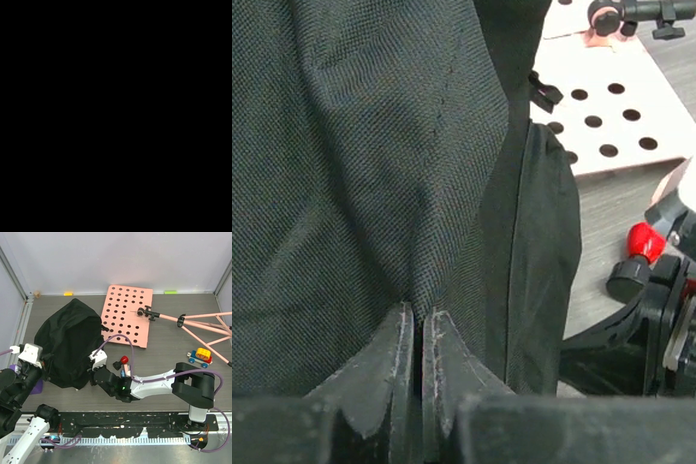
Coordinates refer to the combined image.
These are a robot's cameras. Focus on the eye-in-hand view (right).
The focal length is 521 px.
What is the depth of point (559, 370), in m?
0.333
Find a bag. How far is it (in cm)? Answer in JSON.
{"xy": [313, 165], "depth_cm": 15.3}
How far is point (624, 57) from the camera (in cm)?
60.4
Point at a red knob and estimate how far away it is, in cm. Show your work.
Position in the image: (638, 243)
Edges: (628, 235), (664, 249)
Size in the image = sqrt((664 - 628)^2 + (249 - 235)^2) = 39 px
Physical size ≈ 3.4 cm
Depth = focal length * physical size / size in the image = 521 * 3.4 / 39 = 45.4 cm
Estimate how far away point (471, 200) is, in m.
0.136
